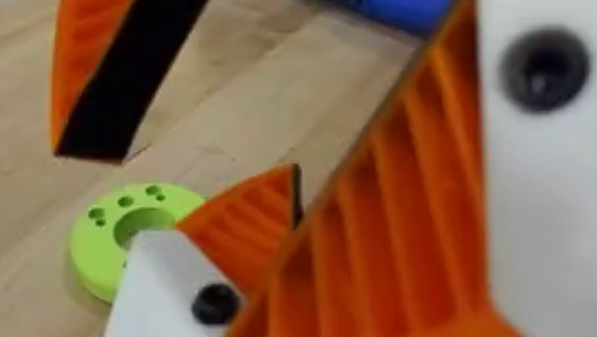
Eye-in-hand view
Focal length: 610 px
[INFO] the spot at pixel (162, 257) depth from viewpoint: 17 cm
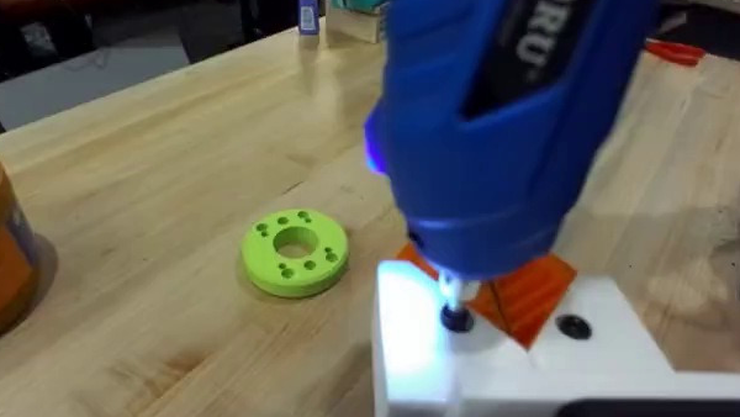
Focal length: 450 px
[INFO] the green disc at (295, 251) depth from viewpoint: 39 cm
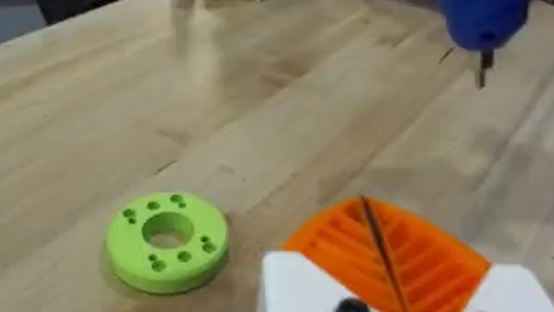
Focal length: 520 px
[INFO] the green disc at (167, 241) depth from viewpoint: 38 cm
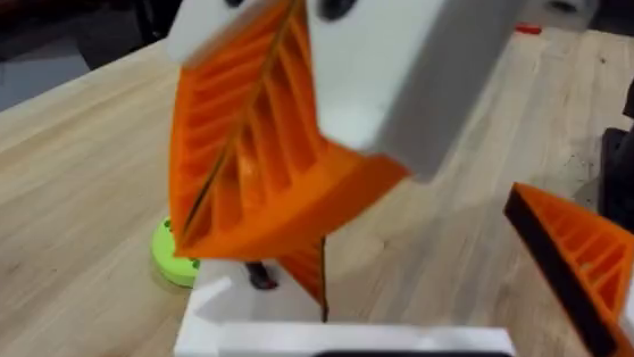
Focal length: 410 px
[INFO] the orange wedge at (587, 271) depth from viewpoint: 10 cm
